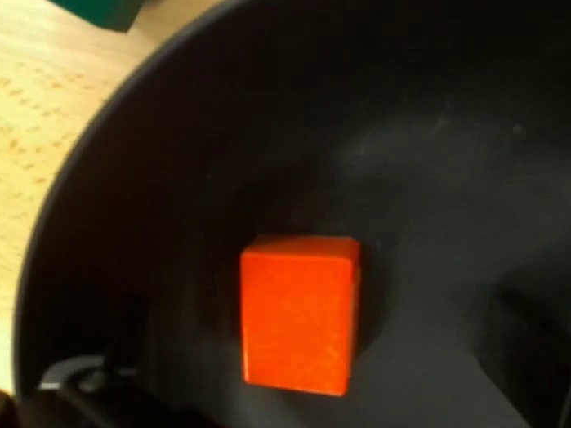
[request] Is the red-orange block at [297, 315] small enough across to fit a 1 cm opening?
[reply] no
